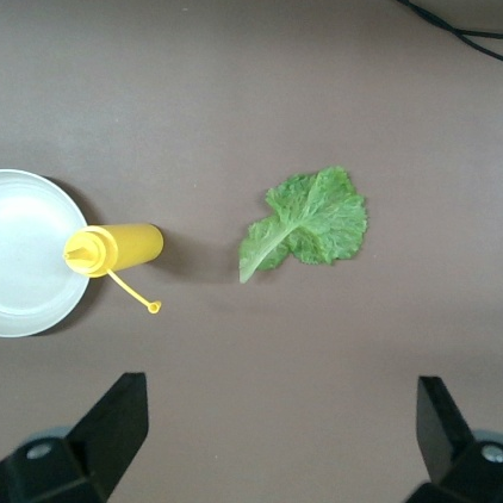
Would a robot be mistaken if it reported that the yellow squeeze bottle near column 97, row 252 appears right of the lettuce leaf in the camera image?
yes

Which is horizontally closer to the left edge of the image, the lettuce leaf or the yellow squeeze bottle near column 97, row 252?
the yellow squeeze bottle

